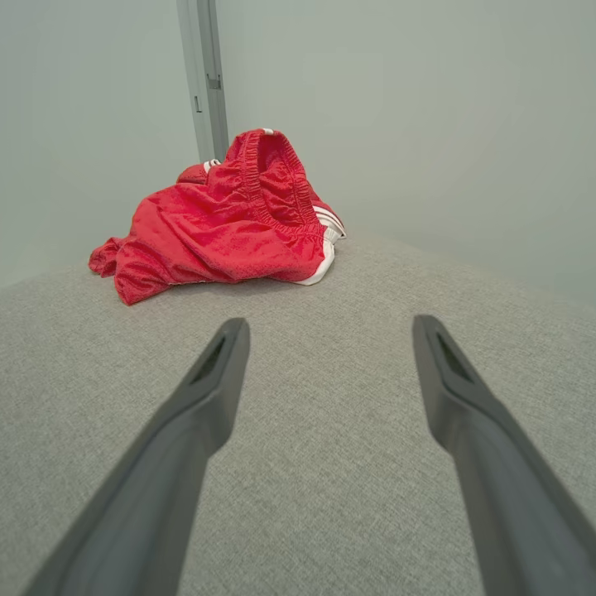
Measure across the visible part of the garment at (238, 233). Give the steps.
True size: about 22.4 cm
Endpoints: (133, 303), (310, 186)
Apparent size = sqrt((310 - 133)^2 + (303 - 186)^2) = 212 px
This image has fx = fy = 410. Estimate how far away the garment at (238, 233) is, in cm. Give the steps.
Distance = focal length * true size / apparent size = 410 * 22.4 / 212 = 43.3 cm
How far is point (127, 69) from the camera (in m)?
0.835
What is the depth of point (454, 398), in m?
0.081
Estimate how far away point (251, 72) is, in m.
0.948
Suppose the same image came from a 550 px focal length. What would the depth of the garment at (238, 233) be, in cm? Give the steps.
Distance = focal length * true size / apparent size = 550 * 22.4 / 212 = 58.1 cm
